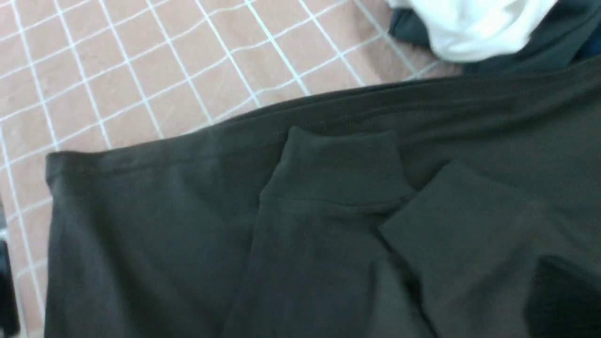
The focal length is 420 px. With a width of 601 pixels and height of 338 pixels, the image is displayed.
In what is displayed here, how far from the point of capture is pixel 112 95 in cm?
35.7

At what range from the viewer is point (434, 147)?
11.76 inches

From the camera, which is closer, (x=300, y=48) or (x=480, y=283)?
(x=480, y=283)

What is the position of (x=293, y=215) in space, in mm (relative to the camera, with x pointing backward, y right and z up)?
(-295, -11, -27)

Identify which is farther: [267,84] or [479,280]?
[267,84]

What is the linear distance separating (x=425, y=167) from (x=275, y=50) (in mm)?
157

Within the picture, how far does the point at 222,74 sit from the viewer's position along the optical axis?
0.350 meters

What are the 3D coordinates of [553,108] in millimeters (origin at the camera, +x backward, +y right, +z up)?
(-296, 169, 47)

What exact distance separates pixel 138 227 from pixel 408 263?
189 millimetres

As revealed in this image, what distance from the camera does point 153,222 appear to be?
30.6cm

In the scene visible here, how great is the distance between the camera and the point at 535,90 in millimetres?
304

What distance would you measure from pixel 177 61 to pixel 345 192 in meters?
0.187

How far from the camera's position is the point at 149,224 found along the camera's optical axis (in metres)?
0.306

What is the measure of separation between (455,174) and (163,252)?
0.207m

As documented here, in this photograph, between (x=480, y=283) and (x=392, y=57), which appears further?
(x=392, y=57)

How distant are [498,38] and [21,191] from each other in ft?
1.189

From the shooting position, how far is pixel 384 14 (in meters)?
0.351

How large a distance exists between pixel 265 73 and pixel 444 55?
0.452 feet

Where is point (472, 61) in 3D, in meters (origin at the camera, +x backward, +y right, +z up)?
(-0.296, 0.113, 0.080)

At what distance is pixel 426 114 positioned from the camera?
309mm

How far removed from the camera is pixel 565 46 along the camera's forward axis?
0.307 m
